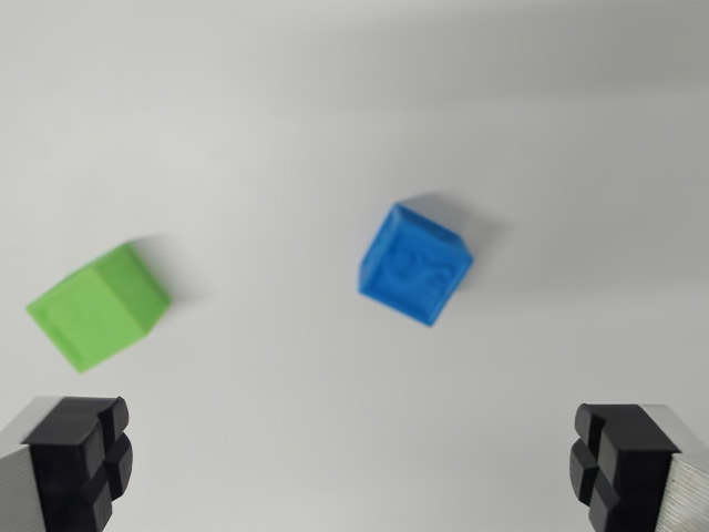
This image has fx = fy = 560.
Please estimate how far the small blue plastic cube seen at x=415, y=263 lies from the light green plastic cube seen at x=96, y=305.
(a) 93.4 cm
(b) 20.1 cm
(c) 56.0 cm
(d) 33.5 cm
b
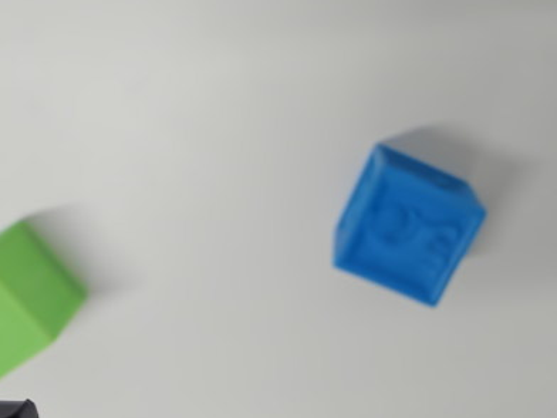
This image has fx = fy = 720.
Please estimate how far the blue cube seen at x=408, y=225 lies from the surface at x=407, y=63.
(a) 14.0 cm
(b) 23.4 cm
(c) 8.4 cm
c
